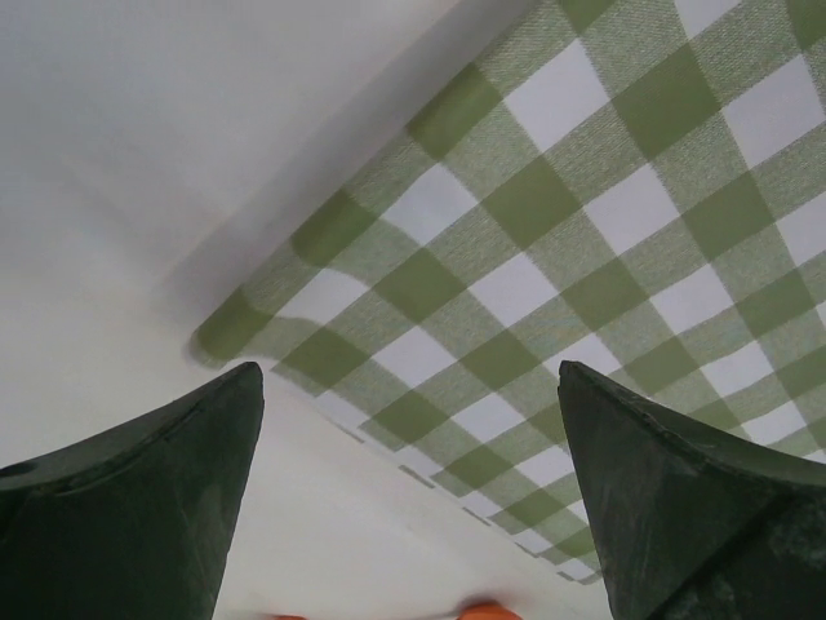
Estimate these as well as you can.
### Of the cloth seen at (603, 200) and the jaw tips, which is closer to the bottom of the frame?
the jaw tips

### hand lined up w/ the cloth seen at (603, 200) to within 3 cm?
no

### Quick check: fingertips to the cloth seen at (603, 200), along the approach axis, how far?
5.3 cm

